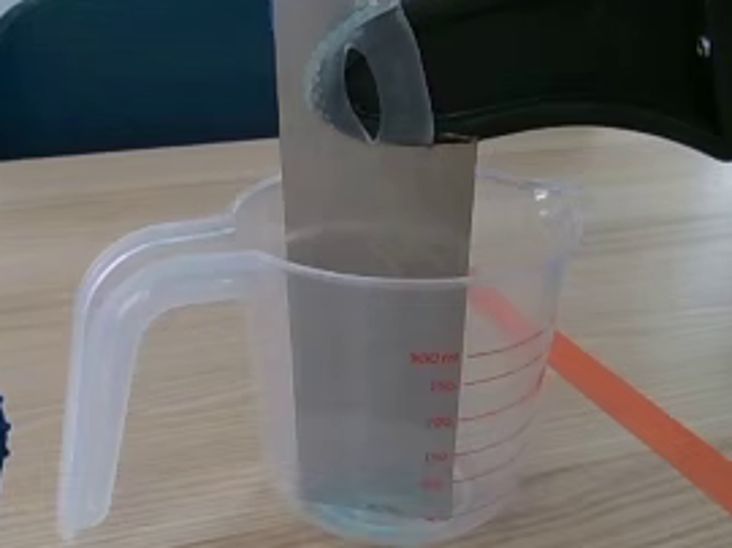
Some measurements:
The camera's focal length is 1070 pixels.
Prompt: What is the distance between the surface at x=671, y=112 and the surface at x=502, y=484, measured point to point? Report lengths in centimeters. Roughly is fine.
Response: 12 cm.

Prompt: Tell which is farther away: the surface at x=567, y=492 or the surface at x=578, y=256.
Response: The surface at x=578, y=256.

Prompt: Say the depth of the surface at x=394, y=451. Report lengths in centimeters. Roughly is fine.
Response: 27 cm.

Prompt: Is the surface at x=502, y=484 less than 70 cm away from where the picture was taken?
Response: Yes.

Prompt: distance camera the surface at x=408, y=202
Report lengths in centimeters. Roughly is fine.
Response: 25 cm.

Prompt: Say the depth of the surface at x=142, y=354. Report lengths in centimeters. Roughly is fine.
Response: 40 cm.

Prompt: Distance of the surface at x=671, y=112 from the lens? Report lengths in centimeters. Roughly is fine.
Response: 21 cm.

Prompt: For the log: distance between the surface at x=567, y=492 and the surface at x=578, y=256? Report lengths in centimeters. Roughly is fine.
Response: 21 cm.

